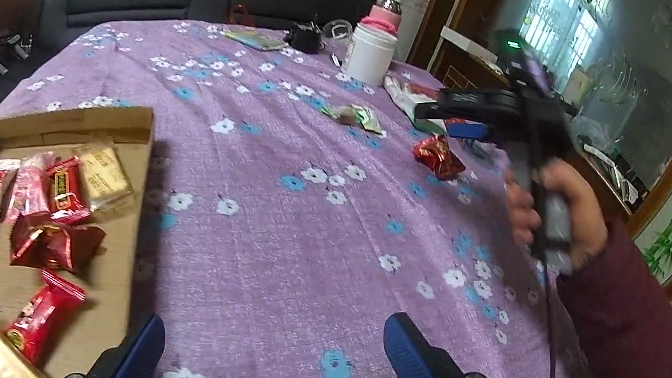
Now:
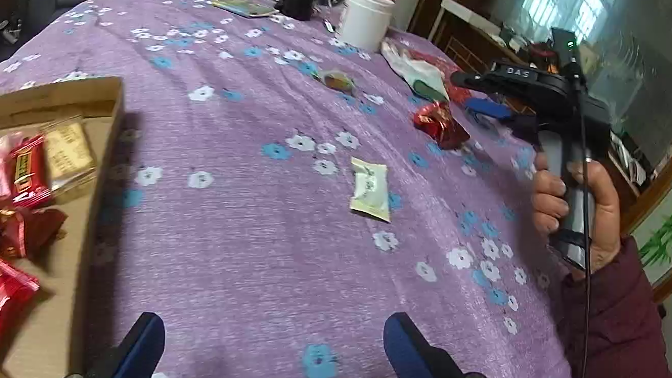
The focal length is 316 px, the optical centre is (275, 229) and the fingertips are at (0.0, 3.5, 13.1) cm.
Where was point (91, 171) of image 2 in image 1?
[127, 194]
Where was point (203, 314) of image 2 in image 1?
[236, 324]
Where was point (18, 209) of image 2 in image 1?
[61, 225]
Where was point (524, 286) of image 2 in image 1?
[515, 302]
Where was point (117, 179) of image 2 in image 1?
[152, 203]
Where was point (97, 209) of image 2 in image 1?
[136, 229]
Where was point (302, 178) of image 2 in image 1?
[316, 207]
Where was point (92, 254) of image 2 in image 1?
[133, 270]
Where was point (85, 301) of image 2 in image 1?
[128, 311]
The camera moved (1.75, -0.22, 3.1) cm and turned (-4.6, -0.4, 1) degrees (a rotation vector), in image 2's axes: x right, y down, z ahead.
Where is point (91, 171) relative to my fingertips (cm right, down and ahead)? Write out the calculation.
Same point in image 1: (127, 194)
Lens distortion: too large to triangulate
Depth by eye: about 20.1 cm
Right of the camera: about -13.5 cm
Down from the camera: about -4.3 cm
From the fingertips = (right, down, depth) - fingertips = (-13.5, -4.3, 20.1) - (0.0, 3.5, 13.1) = (-13.5, -7.8, 7.0) cm
Between the fingers? no
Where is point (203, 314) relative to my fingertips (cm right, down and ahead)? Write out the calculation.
Same point in image 1: (236, 324)
Lens distortion: small
Without the rotation = (236, 324) rotated by (4.6, 0.4, -1) degrees = (240, 297)
Disparity in x = 240 - 203 = 37 px
Pixels from centre = 240 - 275 = -35 px
Depth = (focal length * move right - pixels from centre * move ahead) / disparity = (316 * 1.75 - (-35) * 3.1) / 37 = (553 - (-108.5)) / 37 = 661.5 / 37 = 17.9 cm
Right of the camera: about -4.2 cm
Down from the camera: about 5.0 cm
From the fingertips = (right, down, depth) - fingertips = (-4.2, 5.0, 17.9) - (0.0, 3.5, 13.1) = (-4.2, 1.5, 4.8) cm
Between the fingers? no
